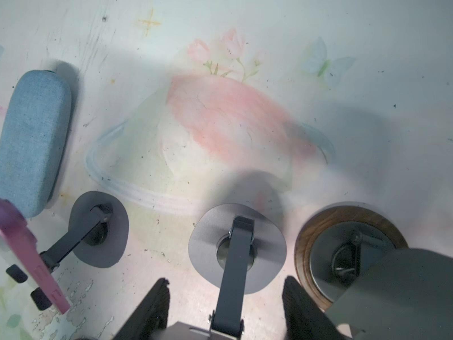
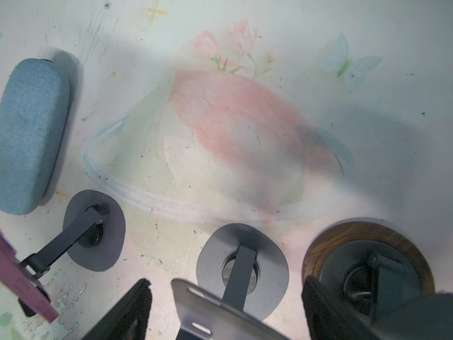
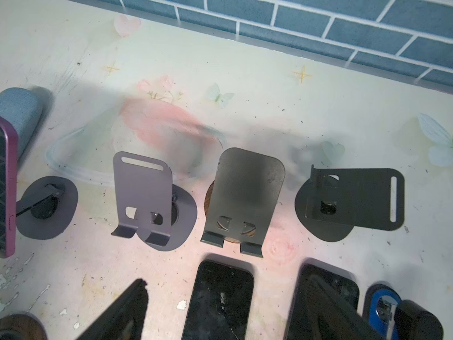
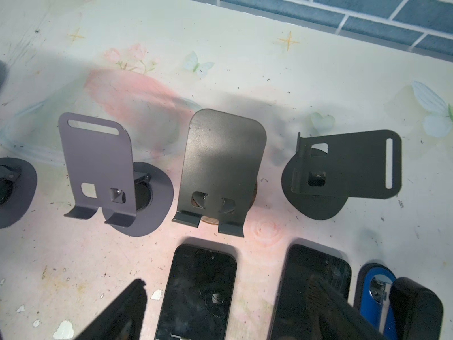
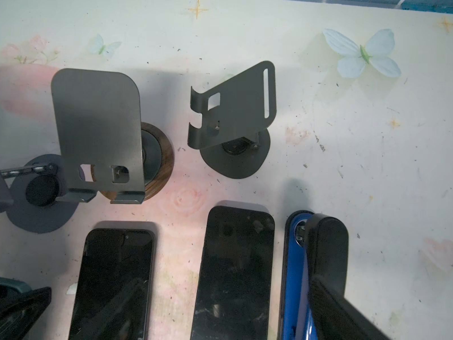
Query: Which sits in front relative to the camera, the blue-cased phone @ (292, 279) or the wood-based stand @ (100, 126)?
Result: The wood-based stand sits closer.
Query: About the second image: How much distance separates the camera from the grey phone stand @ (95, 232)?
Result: It's 0.202 m away.
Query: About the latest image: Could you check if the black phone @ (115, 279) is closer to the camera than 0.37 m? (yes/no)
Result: yes
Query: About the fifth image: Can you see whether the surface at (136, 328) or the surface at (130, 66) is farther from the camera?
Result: I'd go with the surface at (130, 66).
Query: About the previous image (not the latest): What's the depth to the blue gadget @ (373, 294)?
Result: Its depth is about 0.205 m.
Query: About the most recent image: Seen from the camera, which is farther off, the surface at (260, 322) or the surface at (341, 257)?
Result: The surface at (260, 322) is further away.
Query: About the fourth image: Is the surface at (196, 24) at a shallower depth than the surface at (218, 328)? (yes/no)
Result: no
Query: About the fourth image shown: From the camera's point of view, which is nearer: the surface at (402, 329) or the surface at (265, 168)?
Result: That's the surface at (402, 329).
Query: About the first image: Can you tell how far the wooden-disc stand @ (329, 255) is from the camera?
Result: Around 0.173 m.
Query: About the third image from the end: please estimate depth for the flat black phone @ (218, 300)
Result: About 0.228 m from the camera.
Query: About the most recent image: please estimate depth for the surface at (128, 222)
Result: 0.209 m, roughly.
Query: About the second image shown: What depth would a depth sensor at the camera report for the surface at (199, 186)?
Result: Close to 0.190 m.
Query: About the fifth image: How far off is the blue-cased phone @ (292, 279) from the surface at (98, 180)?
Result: Somewhere around 0.205 m.
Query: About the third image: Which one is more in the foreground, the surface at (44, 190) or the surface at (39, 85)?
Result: The surface at (44, 190) is in front.
